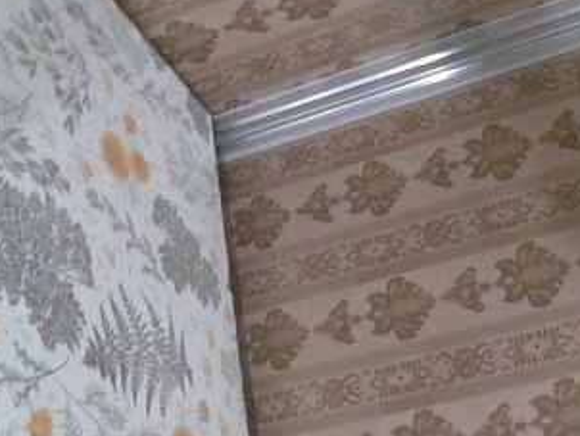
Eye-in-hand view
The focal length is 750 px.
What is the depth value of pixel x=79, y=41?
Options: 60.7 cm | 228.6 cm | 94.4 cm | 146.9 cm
60.7 cm
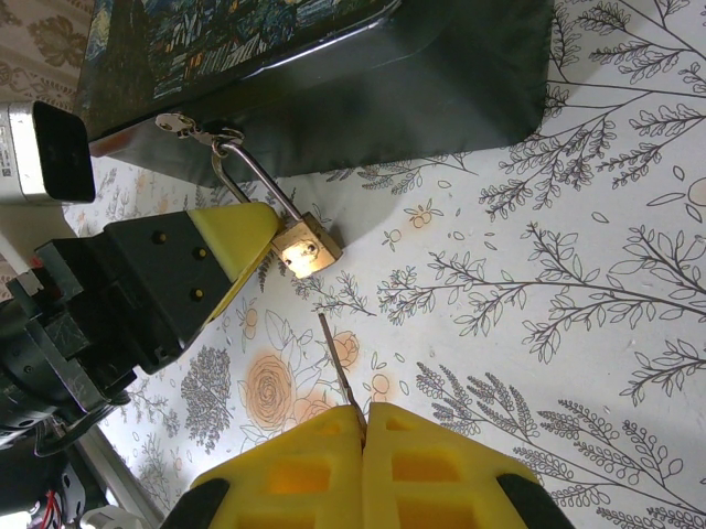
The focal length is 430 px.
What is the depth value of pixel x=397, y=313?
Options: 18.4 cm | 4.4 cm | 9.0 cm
18.4 cm
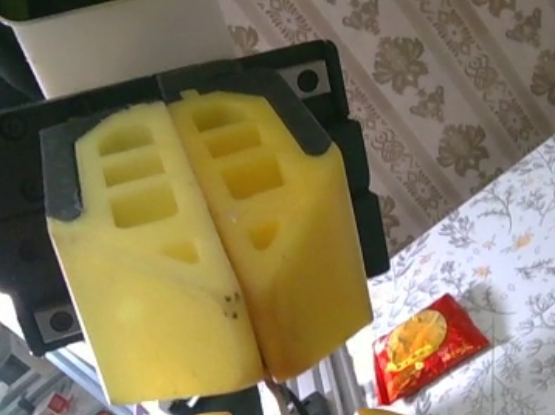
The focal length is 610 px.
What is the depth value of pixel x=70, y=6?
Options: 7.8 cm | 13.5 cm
13.5 cm
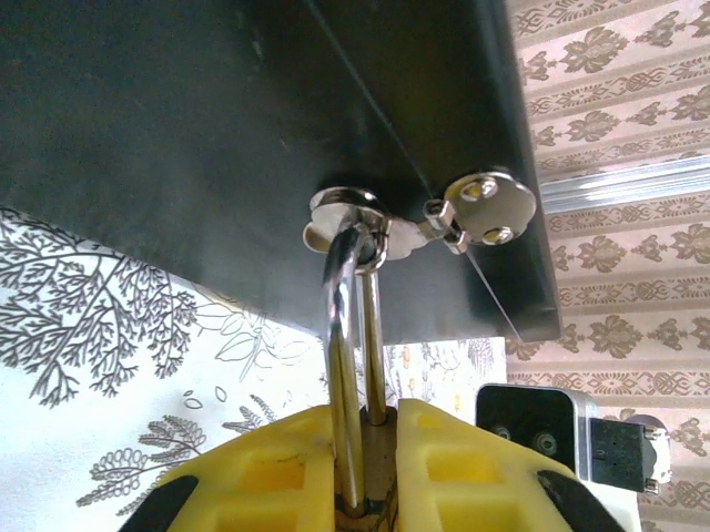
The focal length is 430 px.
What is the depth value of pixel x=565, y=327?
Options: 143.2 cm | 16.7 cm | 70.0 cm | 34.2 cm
70.0 cm
